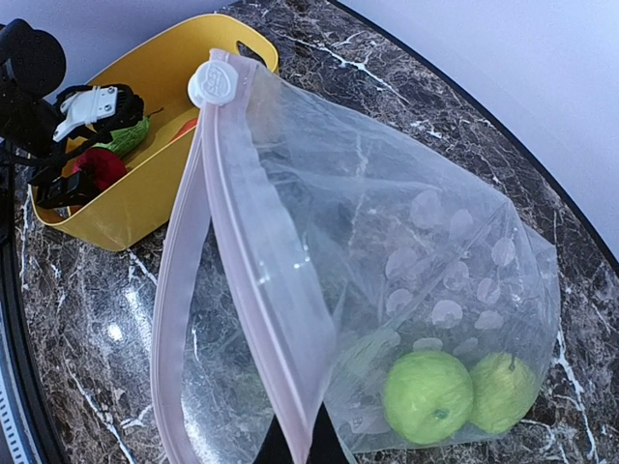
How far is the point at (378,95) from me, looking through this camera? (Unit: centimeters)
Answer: Its depth is about 42.0 centimeters.
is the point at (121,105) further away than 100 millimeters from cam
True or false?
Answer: True.
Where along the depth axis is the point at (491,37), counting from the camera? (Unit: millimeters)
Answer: Roughly 328 millimeters from the viewpoint.
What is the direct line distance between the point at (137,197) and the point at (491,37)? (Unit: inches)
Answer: I get 18.3 inches.
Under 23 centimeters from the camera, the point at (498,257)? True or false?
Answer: False.
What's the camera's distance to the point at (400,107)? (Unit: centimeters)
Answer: 40.7 centimeters, roughly.
